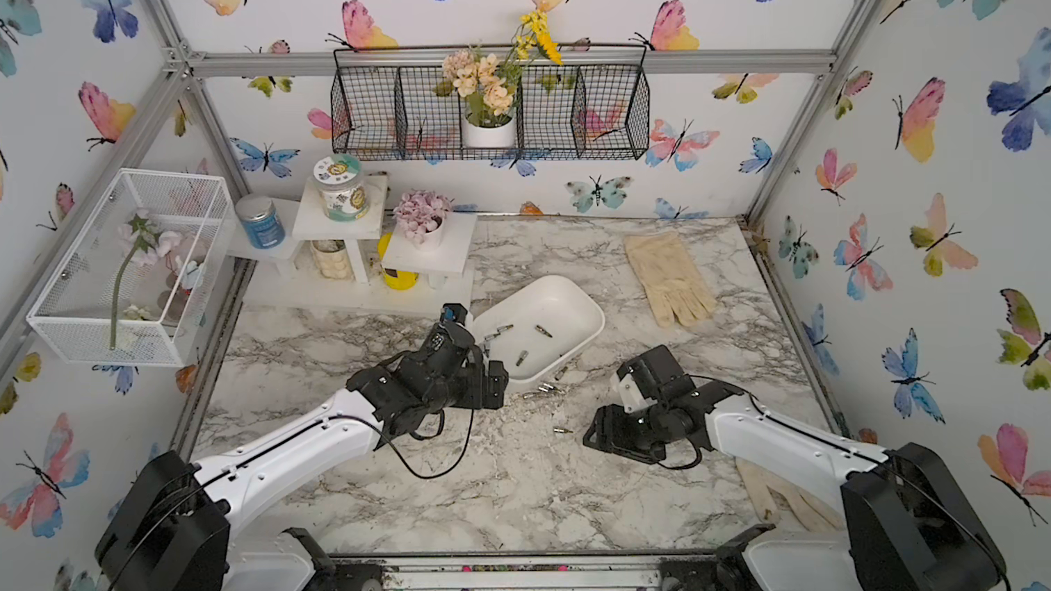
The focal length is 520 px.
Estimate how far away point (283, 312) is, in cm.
107.5
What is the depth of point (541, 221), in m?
1.248
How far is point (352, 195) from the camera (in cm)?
86.8
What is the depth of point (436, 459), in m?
0.879
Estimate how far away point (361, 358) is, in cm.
100.1
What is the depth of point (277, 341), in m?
1.025
